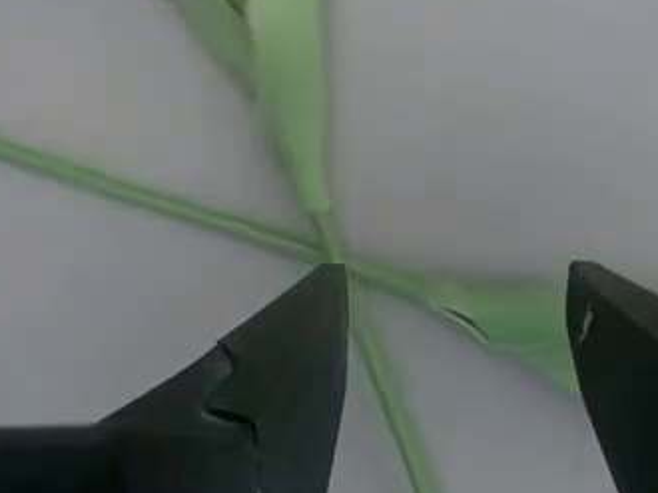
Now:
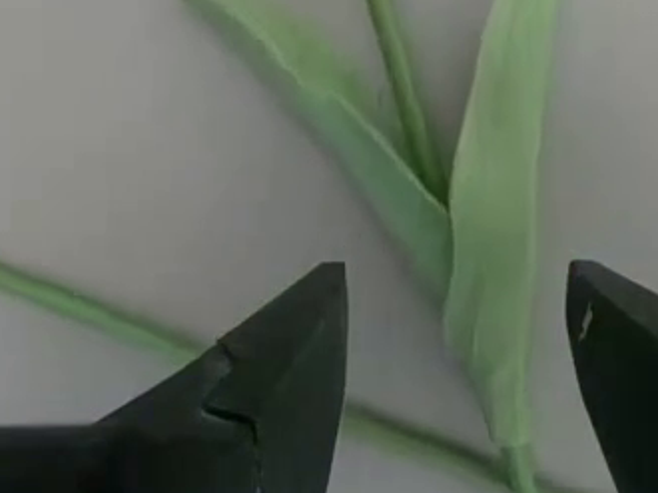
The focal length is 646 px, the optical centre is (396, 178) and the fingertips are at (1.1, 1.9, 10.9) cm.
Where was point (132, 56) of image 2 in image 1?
out of view
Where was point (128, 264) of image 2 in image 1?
[16, 102]
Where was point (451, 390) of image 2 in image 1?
[263, 171]
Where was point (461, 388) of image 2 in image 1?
[272, 168]
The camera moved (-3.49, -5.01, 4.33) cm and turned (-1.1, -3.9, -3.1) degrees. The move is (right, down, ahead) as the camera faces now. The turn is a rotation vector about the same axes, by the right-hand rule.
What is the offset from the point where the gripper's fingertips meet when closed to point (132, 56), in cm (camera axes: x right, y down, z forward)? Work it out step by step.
Match in image 1: out of view, so can't triangulate
Estimated depth ≈ 13.6 cm
Right of the camera = (x - centre x) * depth / focal length = (132 - 396) * 13.6 / 646 = -5.6 cm
Down from the camera = (y - centre y) * depth / focal length = (56 - 178) * 13.6 / 646 = -2.6 cm
From the fingertips = (right, down, depth) - fingertips = (-5.6, -2.6, 13.6) - (1.1, 1.9, 10.9) = (-6.7, -4.5, 2.7) cm
Between the fingers? no
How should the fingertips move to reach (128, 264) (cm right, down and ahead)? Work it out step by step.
Match in image 1: (16, 102)
Lens distortion: small
With the camera's turn undone = (16, 102) rotated by (1.1, 3.9, 3.1) degrees = (77, 74)
Disparity in y = 74 - 264 = -190 px
Pixels from centre = 74 - 178 = -104 px
Depth = (focal length * move down - pixels from centre * move ahead) / disparity = (646 * (-5.01) - (-104) * 4.33) / (-190) = (-3236.46 - (-450.32)) / (-190) = -2786.14 / (-190) = 14.7 cm
Right of the camera = (x - centre x) * depth / focal length = (128 - 396) * 14.7 / 646 = -6.1 cm
Down from the camera = (y - centre y) * depth / focal length = (264 - 178) * 14.7 / 646 = 2.0 cm
From the fingertips = (right, down, depth) - fingertips = (-6.1, 2.0, 14.7) - (1.1, 1.9, 10.9) = (-7.2, 0.1, 3.8) cm
Between the fingers? no
